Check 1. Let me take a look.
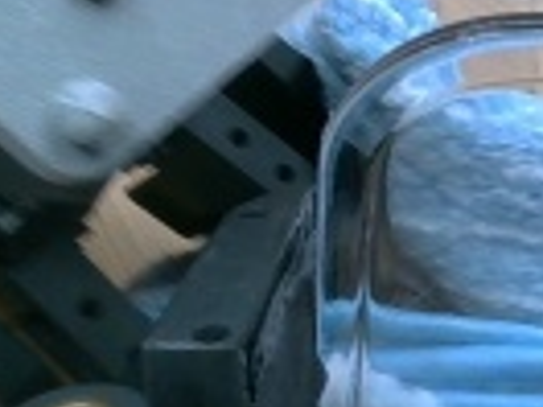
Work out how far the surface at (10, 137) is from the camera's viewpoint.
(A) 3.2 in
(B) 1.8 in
A
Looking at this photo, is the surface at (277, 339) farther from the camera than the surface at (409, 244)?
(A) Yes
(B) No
B
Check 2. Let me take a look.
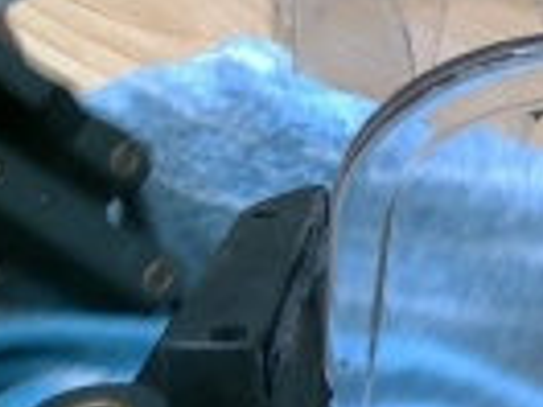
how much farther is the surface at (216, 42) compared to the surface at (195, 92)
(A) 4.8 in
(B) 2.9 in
A
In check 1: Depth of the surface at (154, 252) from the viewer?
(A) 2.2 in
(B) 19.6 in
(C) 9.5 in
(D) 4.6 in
C
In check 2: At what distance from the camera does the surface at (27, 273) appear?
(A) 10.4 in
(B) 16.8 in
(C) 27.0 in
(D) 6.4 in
D
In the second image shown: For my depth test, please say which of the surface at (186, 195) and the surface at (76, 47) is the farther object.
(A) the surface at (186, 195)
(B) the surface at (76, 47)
B
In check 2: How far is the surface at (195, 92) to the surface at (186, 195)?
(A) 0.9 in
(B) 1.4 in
A
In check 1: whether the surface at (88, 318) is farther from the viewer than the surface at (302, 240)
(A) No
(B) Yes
B
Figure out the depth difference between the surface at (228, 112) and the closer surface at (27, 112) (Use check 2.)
1.0 in.
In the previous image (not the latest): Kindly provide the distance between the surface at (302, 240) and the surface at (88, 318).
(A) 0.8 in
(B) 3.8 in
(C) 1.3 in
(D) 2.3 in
D
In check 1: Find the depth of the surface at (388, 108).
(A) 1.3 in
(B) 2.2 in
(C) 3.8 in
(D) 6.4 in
C
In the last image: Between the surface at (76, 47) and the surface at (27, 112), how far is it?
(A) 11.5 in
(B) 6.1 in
B
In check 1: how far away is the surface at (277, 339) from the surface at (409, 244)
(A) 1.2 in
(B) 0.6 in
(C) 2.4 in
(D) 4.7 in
A
